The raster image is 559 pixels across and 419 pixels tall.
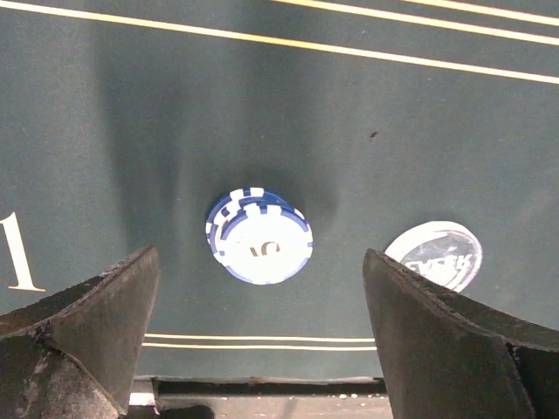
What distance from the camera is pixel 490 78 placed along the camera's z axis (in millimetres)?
149

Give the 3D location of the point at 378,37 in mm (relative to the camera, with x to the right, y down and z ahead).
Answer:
(35, -61, 136)

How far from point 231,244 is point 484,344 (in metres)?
0.104

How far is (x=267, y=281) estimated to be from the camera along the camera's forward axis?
0.169 meters

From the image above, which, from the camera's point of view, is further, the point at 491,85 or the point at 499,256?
the point at 499,256

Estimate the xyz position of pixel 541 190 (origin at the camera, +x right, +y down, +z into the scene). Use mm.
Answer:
(122, -9, 180)

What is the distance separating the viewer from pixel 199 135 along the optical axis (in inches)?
5.73

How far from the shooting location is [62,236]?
0.525 feet

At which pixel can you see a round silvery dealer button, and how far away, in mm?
(437,255), 190 mm

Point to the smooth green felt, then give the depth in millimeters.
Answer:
(61, 131), 138 millimeters

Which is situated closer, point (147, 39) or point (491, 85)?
point (147, 39)

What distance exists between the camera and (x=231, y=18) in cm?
12.7

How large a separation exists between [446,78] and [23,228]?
183mm

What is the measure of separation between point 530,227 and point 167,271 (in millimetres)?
179

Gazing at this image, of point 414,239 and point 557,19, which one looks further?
point 414,239

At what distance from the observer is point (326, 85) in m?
0.142

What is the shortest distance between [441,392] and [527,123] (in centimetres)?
12.7

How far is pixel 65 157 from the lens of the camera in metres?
0.143

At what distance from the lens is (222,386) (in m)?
0.233
